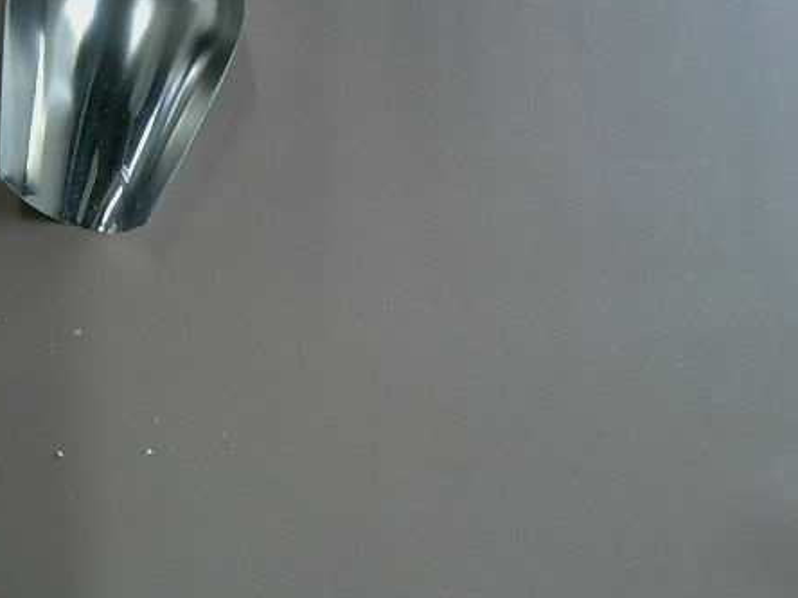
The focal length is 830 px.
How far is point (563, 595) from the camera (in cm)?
39.1
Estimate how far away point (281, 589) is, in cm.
38.2
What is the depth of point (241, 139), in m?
0.39
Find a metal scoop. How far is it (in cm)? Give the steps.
Pixel: (119, 52)
Edges: (6, 11), (241, 27)
Size in pixels = √((241 - 6)² + (27 - 11)²) = 236 px
True size ≈ 9.7 cm
Distance = focal length · true size / size in pixels = 830 · 9.7 / 236 = 34.1 cm
